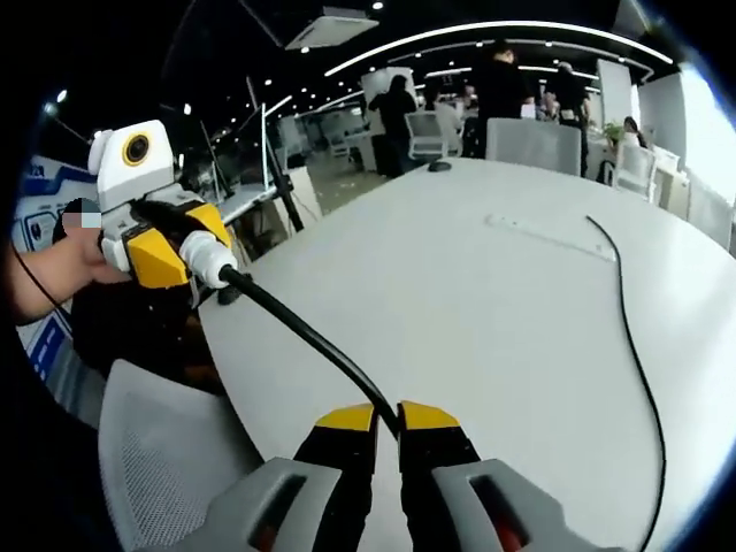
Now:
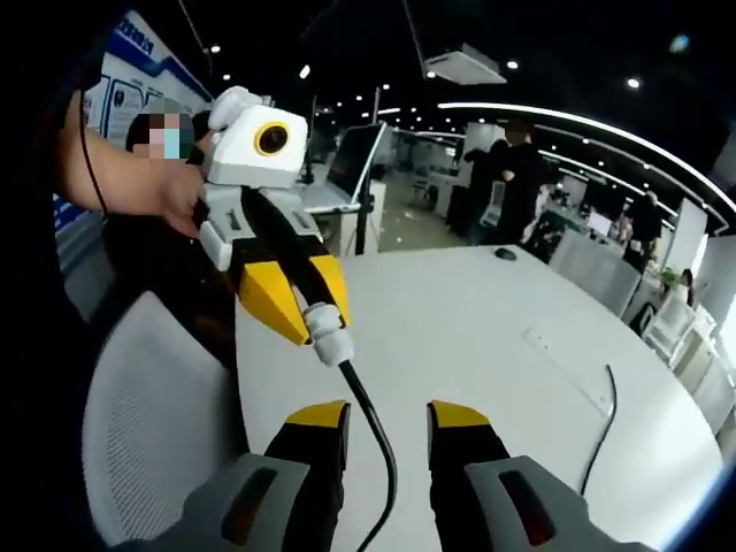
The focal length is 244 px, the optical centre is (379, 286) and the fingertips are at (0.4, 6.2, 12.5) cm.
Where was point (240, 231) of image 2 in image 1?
[126, 226]
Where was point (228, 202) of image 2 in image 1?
[119, 218]
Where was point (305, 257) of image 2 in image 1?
[182, 214]
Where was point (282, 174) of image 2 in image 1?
[157, 173]
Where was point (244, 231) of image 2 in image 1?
[129, 225]
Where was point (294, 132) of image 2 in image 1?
[152, 133]
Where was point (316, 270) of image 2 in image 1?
[192, 218]
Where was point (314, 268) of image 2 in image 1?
[190, 217]
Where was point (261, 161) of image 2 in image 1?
[135, 171]
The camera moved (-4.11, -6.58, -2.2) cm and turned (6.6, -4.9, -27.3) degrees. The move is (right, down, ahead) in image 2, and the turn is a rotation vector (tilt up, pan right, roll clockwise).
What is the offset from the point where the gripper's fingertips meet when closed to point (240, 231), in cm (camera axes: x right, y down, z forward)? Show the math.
Match in image 1: (126, 226)
Lens distortion: too large to triangulate
Estimated depth ≈ 13.4 cm
Right of the camera ≈ -8.8 cm
Down from the camera ≈ -3.5 cm
Offset = (right, down, depth) - fingertips = (-8.8, -3.5, 13.4) - (0.4, 6.2, 12.5) = (-9.2, -9.7, 0.9) cm
Would closing now pinch that exact spot? no
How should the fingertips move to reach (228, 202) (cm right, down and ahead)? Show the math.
Match in image 1: (119, 218)
Lens distortion: too large to triangulate
Estimated depth ≈ 14.2 cm
Right of the camera ≈ -10.7 cm
Down from the camera ≈ -6.0 cm
Offset = (right, down, depth) - fingertips = (-10.7, -6.0, 14.2) - (0.4, 6.2, 12.5) = (-11.1, -12.2, 1.7) cm
Would closing now pinch that exact spot? no
